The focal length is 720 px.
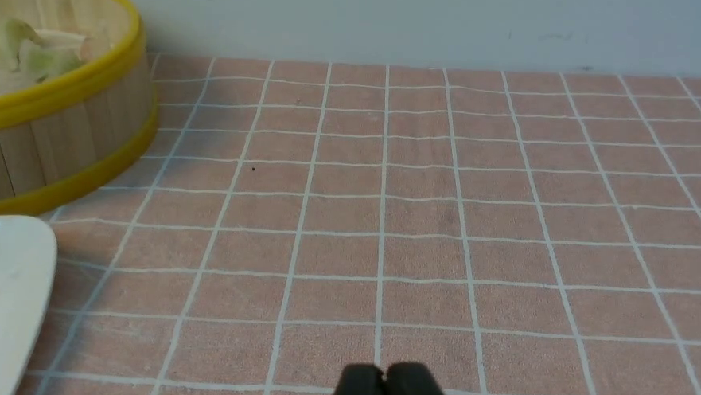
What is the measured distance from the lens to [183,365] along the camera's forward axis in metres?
0.326

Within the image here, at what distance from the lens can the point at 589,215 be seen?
0.432 metres

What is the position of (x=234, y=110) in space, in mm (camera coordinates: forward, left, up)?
(548, 87, 65)

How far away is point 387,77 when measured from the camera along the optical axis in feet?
1.971

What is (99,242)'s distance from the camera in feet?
1.325

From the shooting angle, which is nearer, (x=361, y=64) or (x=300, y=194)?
(x=300, y=194)

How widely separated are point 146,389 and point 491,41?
412 mm

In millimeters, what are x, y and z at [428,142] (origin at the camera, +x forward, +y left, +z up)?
(506, -55, 38)

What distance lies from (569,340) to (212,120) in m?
0.307

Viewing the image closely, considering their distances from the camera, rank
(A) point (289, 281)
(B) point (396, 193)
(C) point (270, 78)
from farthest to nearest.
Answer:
1. (C) point (270, 78)
2. (B) point (396, 193)
3. (A) point (289, 281)

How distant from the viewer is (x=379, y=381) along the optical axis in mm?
106

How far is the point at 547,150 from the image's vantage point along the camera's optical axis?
0.499 metres

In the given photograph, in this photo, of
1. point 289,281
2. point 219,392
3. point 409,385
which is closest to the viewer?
point 409,385

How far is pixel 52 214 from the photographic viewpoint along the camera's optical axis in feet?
1.401

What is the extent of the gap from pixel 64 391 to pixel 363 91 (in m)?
0.343

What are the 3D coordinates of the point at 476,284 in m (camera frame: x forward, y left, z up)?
(0.374, -0.066, -0.046)

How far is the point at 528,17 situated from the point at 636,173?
17.6cm

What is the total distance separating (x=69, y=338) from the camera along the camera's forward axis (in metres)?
0.339

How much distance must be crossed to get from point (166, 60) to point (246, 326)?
347 mm

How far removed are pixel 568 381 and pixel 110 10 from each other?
0.416 metres

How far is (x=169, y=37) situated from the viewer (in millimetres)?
626

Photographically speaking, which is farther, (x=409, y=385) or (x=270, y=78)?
(x=270, y=78)
